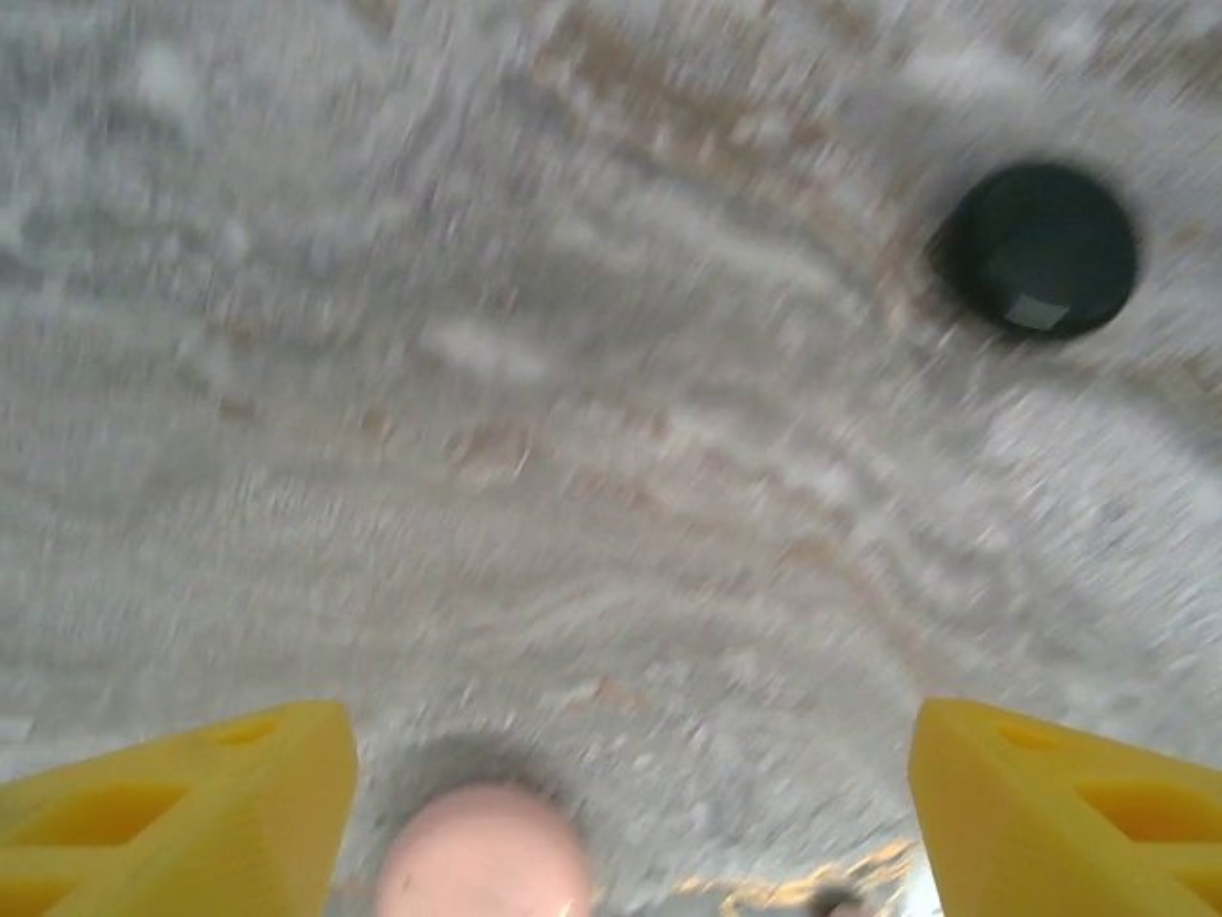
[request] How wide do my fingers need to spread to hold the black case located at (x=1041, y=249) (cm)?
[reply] 4.8 cm
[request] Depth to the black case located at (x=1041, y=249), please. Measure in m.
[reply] 0.187 m
